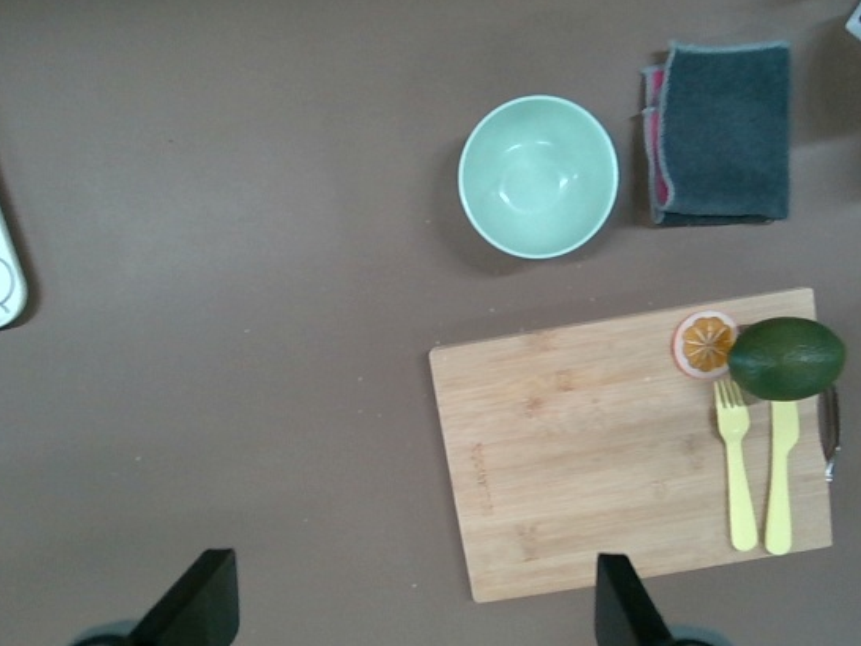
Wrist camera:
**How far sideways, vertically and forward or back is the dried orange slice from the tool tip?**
Right: 21.7 centimetres / up: 2.8 centimetres / forward: 34.9 centimetres

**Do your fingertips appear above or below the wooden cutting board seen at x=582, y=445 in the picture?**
Below

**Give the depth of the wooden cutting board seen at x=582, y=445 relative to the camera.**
52.8 centimetres

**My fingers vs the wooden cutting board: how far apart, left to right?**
Right: 11.8 centimetres

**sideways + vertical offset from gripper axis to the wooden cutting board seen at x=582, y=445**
Right: 11.8 centimetres / down: 6.8 centimetres

